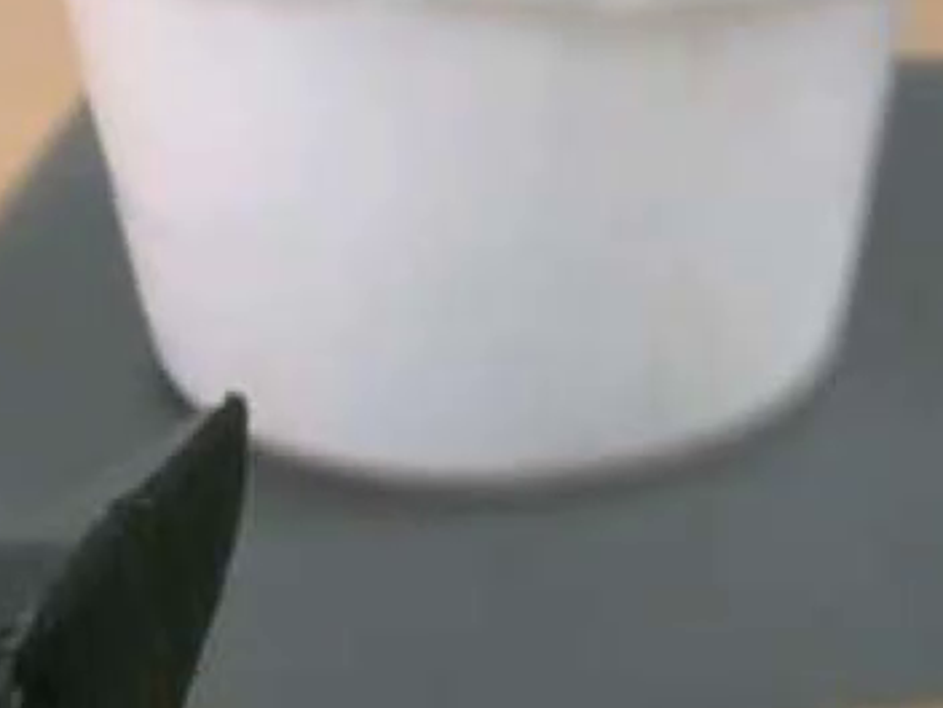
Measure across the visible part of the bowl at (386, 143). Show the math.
Actual span ~ 18.9 cm
Edges: (100, 143), (880, 143)
Span in pixels = 880 - 100 = 780 px
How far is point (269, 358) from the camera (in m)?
0.305
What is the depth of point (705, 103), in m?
0.285
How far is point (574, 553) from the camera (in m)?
0.301
